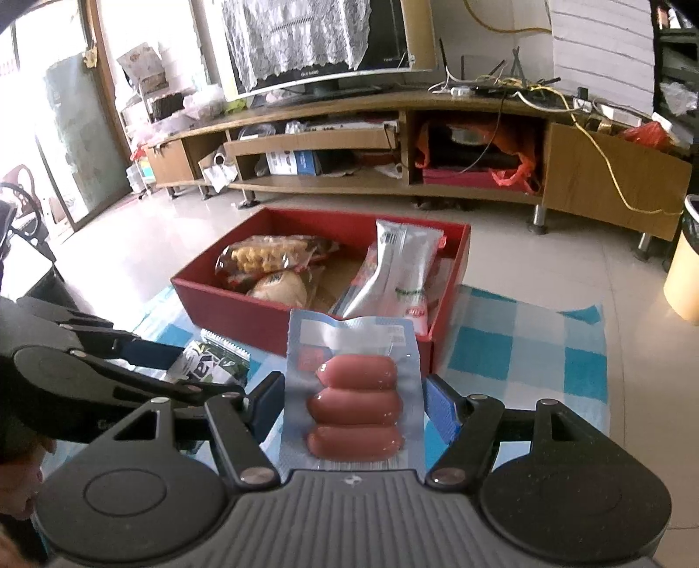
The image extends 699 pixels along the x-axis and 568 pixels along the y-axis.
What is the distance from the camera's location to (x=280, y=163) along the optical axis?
1.138 m

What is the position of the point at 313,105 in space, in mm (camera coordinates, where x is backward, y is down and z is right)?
(-896, -629, -123)

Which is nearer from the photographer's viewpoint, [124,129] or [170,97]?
[170,97]

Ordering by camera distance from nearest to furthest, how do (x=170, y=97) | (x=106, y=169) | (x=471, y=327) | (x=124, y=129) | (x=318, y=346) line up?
(x=318, y=346)
(x=471, y=327)
(x=170, y=97)
(x=124, y=129)
(x=106, y=169)

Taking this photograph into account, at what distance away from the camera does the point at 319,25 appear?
807 millimetres

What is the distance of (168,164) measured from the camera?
142.2 centimetres

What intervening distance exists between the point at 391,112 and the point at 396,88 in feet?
0.837

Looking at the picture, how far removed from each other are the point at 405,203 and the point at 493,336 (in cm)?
86.4

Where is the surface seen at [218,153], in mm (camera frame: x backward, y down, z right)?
(-1261, -670, -598)

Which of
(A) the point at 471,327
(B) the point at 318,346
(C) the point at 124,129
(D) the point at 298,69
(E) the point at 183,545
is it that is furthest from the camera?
(C) the point at 124,129

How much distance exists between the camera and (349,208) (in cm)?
110.9

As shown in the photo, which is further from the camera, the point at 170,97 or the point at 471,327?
the point at 170,97

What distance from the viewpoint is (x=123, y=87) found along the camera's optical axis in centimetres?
131.6

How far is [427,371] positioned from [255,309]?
5.96 inches

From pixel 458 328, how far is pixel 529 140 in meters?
0.809

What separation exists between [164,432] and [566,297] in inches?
32.27

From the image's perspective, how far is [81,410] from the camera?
80mm

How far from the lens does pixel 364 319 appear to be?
153 millimetres

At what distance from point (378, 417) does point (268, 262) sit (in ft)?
0.809

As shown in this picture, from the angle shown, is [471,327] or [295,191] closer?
[471,327]

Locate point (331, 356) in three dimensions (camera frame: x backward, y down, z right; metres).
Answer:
(-0.143, 0.023, -0.009)

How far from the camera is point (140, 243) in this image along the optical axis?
133.9 cm

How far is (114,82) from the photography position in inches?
64.98
